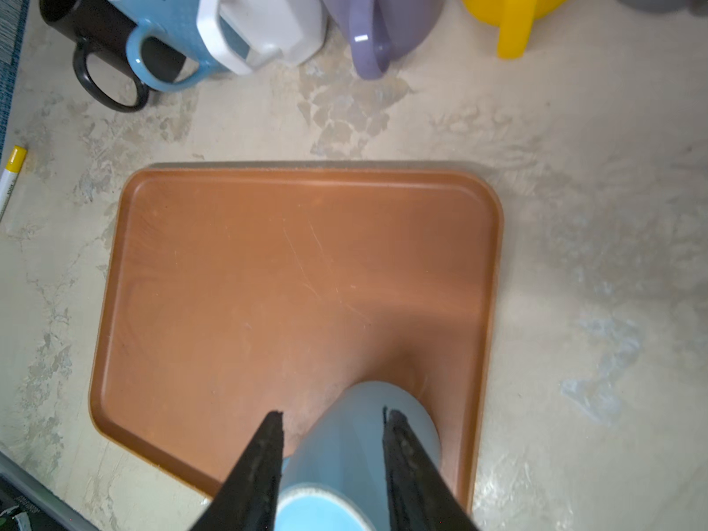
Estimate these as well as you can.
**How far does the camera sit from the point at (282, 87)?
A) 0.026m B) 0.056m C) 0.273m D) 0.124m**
C) 0.273m

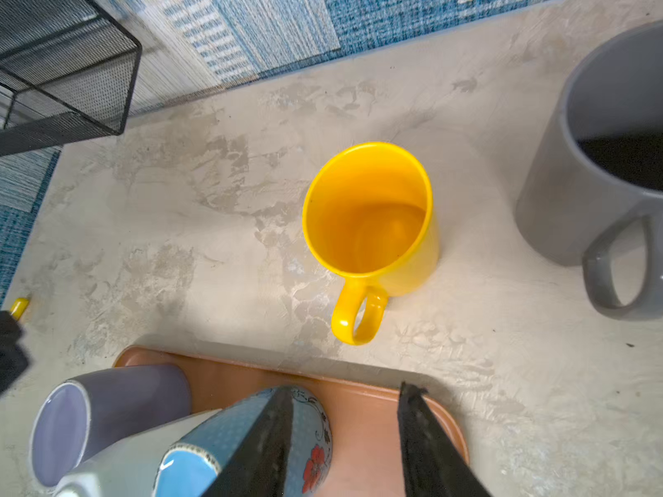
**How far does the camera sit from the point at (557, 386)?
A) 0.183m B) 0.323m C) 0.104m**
A) 0.183m

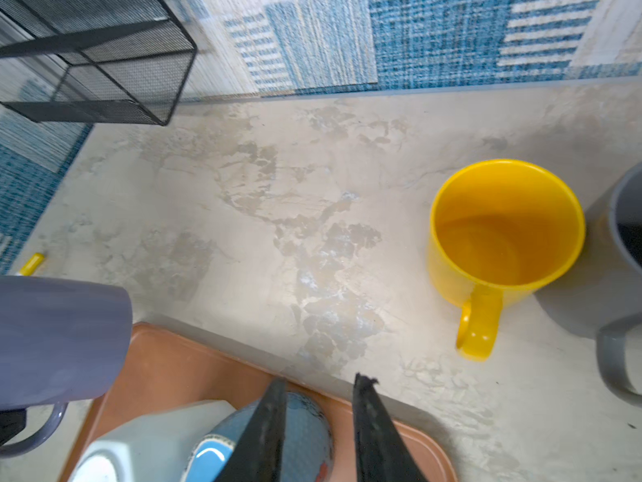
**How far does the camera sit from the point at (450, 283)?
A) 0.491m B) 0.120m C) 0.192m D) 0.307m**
C) 0.192m

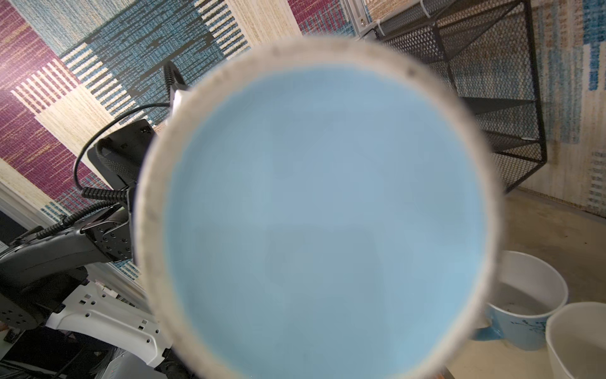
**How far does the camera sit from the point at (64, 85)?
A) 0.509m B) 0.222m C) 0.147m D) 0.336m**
A) 0.509m

